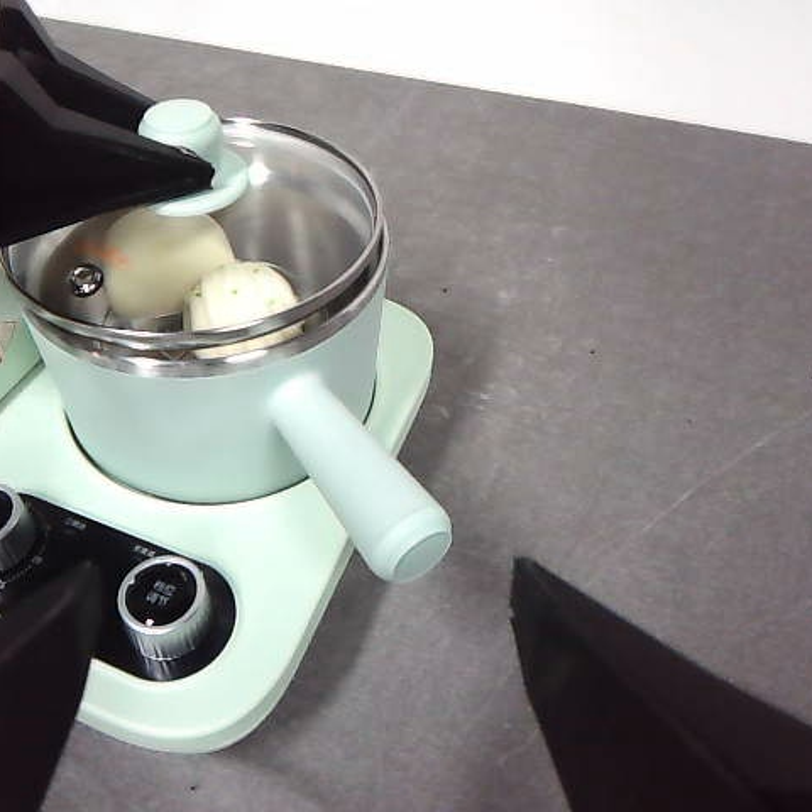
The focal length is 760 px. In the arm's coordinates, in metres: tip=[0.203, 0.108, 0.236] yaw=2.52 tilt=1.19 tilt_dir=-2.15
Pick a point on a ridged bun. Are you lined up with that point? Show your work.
Ridged bun: pixel (239, 296)
Spot straight below the gripper: below the picture
Offset right in the picture: about -0.036 m
Offset up in the picture: about 0.199 m
Picture right, in the arm's axes = (cos(yaw), sin(yaw)) = (cos(2.52), sin(2.52)) = (-0.813, 0.582)
Picture up, in the arm's axes = (-sin(yaw), cos(yaw)) = (-0.582, -0.813)
Move = offset right * picture right + offset up * picture up = -0.036 * (-0.813, 0.582) + 0.199 * (-0.582, -0.813) = (-0.087, -0.183) m
Target = tip + move = (0.203, 0.108) + (-0.087, -0.183) = (0.116, -0.075) m
Length of the move = sqrt((-0.087)^2 + (-0.183)^2) = 0.203 m
Lined up (within 0.02 m)? 0.203 >= 0.02, so no
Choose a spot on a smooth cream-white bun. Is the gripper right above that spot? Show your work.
Smooth cream-white bun: pixel (159, 252)
Spot straight below the gripper: below the picture
Offset right in the picture: about -0.072 m
Offset up in the picture: about 0.226 m
Picture right, in the arm's axes = (cos(yaw), sin(yaw)) = (cos(2.52), sin(2.52)) = (-0.813, 0.582)
Picture up, in the arm's axes = (-sin(yaw), cos(yaw)) = (-0.582, -0.813)
Move = offset right * picture right + offset up * picture up = -0.072 * (-0.813, 0.582) + 0.226 * (-0.582, -0.813) = (-0.073, -0.226) m
Target = tip + move = (0.203, 0.108) + (-0.073, -0.226) = (0.130, -0.118) m
Length of the move = sqrt((-0.073)^2 + (-0.226)^2) = 0.237 m
Lined up (within 0.02 m)? 0.237 >= 0.02, so no
